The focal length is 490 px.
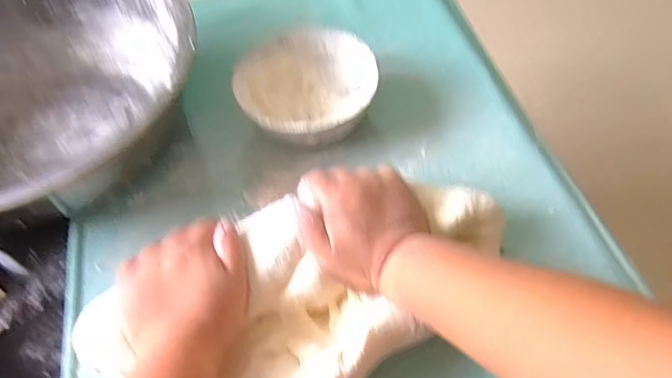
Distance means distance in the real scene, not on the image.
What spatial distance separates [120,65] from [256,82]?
0.192 m

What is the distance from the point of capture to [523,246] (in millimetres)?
430

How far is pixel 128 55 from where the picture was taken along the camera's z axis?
1.945 ft

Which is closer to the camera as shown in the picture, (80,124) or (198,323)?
(198,323)

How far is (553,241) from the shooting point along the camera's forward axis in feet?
1.421

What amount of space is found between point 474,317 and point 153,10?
0.473m

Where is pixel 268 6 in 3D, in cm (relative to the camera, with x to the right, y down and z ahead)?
(-8.7, -23.6, 62.7)

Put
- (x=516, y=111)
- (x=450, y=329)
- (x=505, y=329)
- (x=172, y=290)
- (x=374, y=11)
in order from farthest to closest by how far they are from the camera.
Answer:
(x=374, y=11), (x=516, y=111), (x=172, y=290), (x=450, y=329), (x=505, y=329)

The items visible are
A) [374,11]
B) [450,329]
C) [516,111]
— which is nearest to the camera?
[450,329]

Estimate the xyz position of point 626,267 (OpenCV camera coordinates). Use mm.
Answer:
(255, 69, 426)

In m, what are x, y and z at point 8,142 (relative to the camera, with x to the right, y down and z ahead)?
(-0.366, -0.052, 0.543)

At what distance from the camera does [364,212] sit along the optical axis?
1.214ft

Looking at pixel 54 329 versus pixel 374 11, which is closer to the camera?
pixel 54 329

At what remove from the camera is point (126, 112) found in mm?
562

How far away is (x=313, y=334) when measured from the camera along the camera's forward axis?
0.367 metres

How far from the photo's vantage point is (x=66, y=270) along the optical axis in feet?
1.476

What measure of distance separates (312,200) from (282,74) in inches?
8.31

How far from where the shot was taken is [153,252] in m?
0.377

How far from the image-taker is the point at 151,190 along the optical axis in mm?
506

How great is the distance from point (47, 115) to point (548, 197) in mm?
553

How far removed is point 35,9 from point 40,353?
403mm

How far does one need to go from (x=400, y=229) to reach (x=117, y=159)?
0.787ft
